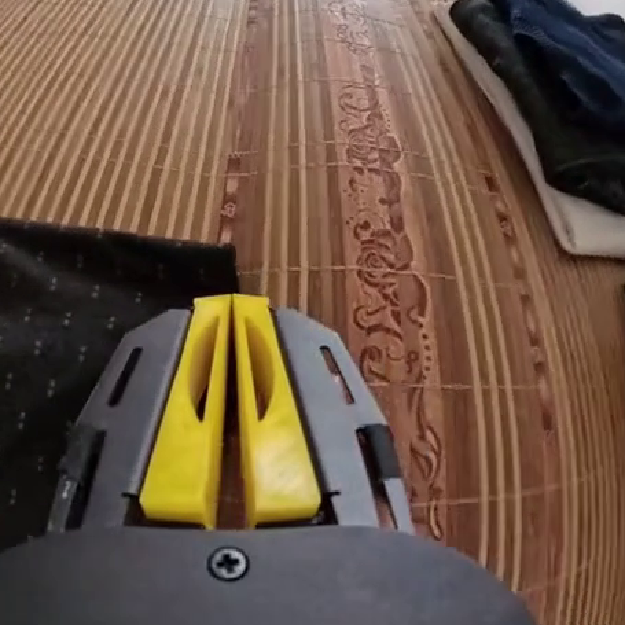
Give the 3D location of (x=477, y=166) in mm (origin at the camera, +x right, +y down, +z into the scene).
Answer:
(143, -116, 303)

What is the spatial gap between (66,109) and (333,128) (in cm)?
21.6

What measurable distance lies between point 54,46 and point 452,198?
0.388 metres

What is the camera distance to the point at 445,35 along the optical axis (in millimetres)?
385

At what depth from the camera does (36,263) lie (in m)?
0.188

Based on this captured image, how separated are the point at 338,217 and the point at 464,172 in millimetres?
128

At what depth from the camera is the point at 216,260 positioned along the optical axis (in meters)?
0.217

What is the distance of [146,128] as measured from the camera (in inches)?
9.87

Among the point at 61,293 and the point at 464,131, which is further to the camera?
the point at 464,131

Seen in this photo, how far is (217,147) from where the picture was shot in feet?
0.846

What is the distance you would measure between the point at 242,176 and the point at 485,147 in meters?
0.224

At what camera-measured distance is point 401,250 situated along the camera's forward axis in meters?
0.248

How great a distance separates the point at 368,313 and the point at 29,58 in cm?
37.3

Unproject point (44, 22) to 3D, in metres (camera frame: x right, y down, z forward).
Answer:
(-0.270, -0.302, 0.264)

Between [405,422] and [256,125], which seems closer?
[405,422]

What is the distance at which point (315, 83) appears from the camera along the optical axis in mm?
299

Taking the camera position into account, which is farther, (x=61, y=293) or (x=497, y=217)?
(x=497, y=217)

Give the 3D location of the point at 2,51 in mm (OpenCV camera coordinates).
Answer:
(-295, -251, 238)

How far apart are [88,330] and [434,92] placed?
1.166 feet

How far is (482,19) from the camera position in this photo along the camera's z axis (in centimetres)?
31.7

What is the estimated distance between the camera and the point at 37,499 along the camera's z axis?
14.9 centimetres
